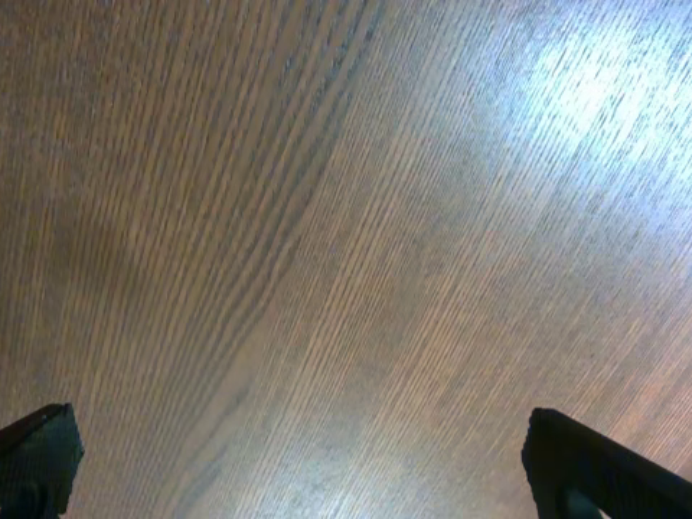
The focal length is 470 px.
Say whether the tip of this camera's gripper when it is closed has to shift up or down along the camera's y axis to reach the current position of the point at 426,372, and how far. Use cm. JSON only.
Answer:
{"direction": "down", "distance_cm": 2.1}

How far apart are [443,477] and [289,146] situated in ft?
0.665

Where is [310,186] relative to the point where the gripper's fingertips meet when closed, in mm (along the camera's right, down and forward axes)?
(-4, -63, 88)

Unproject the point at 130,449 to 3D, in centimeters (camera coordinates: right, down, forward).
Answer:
(-10.2, 9.0, 21.2)

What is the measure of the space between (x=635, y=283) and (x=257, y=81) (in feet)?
0.661

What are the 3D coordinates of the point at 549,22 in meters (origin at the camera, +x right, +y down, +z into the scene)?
(0.074, -0.087, 0.179)

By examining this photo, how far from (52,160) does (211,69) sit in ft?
0.213

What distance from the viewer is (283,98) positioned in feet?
0.546

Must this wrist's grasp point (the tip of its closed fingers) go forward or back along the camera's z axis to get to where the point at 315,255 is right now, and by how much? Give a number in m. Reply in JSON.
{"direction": "forward", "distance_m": 0.100}

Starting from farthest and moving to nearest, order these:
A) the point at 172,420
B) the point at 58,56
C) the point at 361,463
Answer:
the point at 361,463 → the point at 172,420 → the point at 58,56

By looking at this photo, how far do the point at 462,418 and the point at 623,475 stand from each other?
188 mm

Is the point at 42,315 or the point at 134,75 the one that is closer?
the point at 134,75

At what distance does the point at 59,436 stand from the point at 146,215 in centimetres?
10.3

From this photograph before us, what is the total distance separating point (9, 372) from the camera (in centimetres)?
18.2

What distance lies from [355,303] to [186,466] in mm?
118

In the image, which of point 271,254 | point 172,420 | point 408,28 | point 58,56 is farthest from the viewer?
point 172,420

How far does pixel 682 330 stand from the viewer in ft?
0.857

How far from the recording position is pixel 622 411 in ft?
0.908

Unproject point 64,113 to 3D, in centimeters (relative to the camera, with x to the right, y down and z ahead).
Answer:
(-9.7, -5.0, 15.1)

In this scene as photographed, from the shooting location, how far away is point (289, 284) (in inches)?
7.75

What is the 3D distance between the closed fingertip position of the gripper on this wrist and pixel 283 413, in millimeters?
136

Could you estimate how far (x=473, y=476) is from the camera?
27.2 centimetres

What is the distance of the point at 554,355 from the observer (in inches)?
9.74

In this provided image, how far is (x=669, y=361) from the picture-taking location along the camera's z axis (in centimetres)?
26.8

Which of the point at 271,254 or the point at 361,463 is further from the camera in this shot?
the point at 361,463

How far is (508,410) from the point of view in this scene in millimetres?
256
